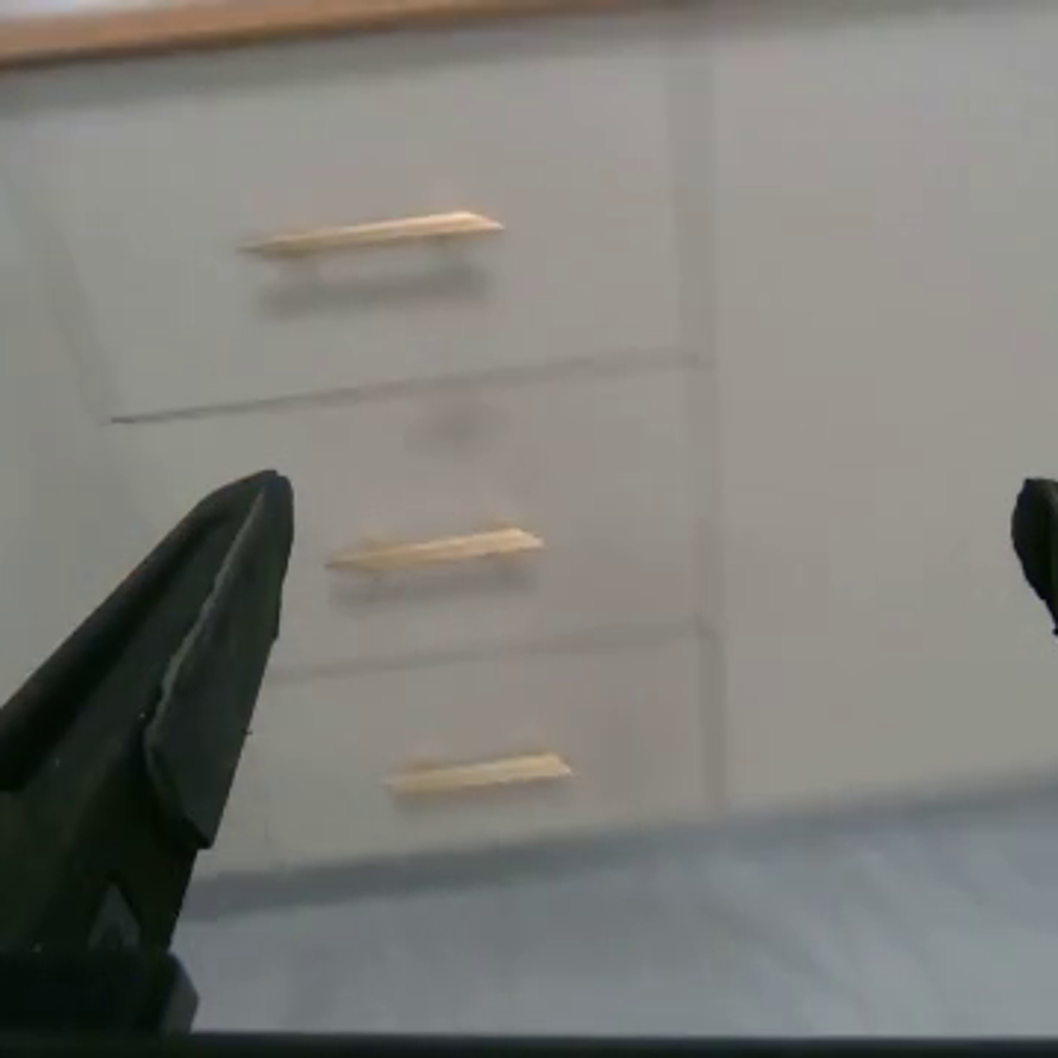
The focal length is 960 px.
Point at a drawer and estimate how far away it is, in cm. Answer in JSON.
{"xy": [213, 151], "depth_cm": 57.5}
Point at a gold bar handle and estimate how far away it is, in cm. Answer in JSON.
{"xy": [530, 768], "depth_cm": 85.7}
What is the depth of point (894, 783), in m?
0.942
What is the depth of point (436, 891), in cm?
98.1
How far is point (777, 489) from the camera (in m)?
0.739
